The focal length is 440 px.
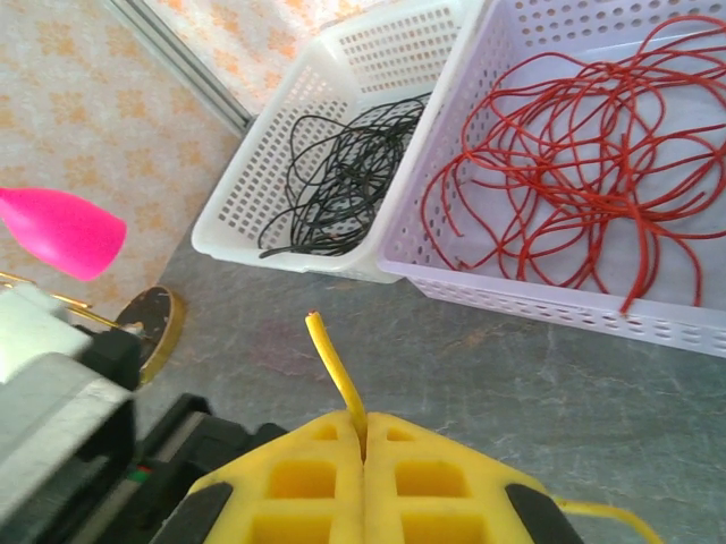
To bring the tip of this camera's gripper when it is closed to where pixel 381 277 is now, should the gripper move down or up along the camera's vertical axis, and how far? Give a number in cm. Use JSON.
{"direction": "up", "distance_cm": 2.7}

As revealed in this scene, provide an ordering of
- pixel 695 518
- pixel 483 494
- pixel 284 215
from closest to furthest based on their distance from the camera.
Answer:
1. pixel 483 494
2. pixel 695 518
3. pixel 284 215

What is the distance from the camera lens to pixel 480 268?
0.397 meters

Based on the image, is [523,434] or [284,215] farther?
[284,215]

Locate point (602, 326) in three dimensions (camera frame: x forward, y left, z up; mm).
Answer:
(307, -164, -41)

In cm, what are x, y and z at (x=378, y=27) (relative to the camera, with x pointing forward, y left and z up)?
(54.0, -1.3, 29.5)

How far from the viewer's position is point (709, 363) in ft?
0.922

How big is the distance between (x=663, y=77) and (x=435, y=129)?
0.673ft

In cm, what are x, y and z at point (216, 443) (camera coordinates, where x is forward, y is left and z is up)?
(16.0, 5.5, -6.4)

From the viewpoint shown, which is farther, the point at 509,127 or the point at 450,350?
the point at 509,127

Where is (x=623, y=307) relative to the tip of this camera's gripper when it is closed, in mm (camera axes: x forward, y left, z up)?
(150, -141, 13)

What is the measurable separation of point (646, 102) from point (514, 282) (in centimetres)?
24.3

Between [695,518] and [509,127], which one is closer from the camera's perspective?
[695,518]

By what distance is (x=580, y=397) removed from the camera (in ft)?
1.017

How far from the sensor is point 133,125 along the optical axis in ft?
2.404

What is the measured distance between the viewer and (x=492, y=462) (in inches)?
2.75

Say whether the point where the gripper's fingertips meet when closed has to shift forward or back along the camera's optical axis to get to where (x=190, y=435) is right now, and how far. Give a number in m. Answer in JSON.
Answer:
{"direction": "forward", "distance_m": 0.071}

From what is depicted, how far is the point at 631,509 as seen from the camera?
26.6 centimetres

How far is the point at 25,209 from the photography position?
437 millimetres

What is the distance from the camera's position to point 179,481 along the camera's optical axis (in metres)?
0.150

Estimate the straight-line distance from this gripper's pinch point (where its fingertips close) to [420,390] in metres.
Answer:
0.295

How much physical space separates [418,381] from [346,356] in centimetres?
8.4

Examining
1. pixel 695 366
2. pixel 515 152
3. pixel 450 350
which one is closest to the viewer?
pixel 695 366

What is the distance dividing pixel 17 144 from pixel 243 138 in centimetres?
36.4

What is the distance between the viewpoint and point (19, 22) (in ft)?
1.988

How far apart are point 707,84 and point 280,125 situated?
0.443m

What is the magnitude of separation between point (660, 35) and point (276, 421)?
1.718ft
